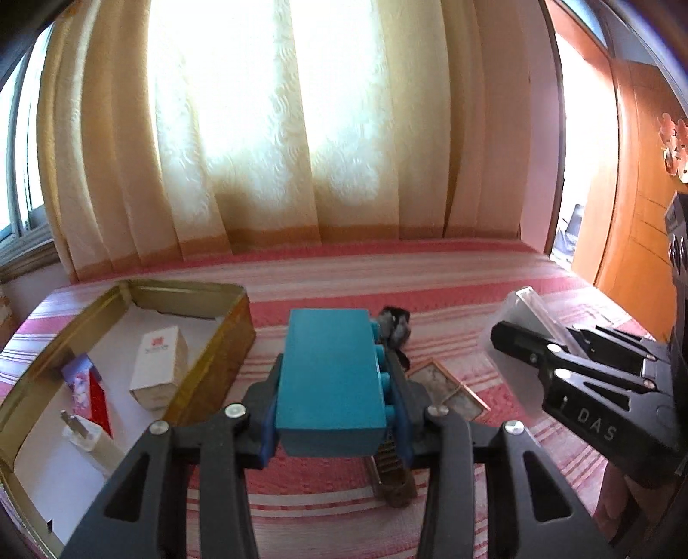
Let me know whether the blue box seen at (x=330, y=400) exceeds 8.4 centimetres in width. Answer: no
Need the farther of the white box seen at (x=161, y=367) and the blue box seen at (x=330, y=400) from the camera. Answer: The white box is further away.
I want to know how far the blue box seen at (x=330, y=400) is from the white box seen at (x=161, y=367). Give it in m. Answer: The distance is about 0.16 metres.
